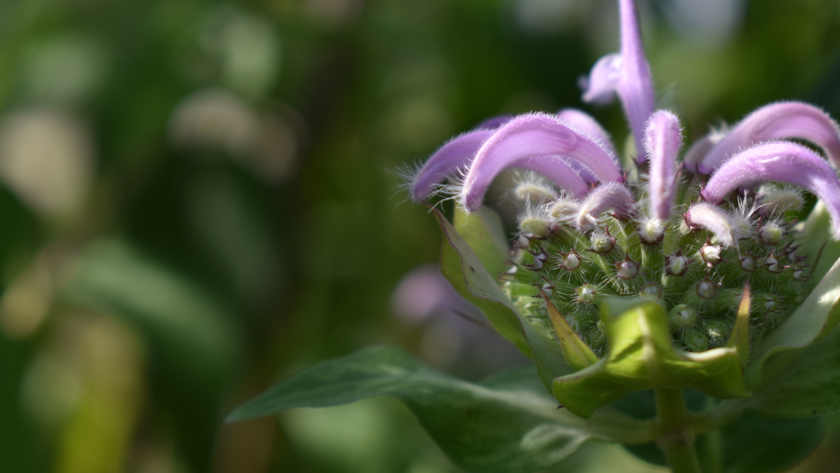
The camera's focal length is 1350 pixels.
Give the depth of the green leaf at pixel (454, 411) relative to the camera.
Roughly 8.9 centimetres from the viewpoint.
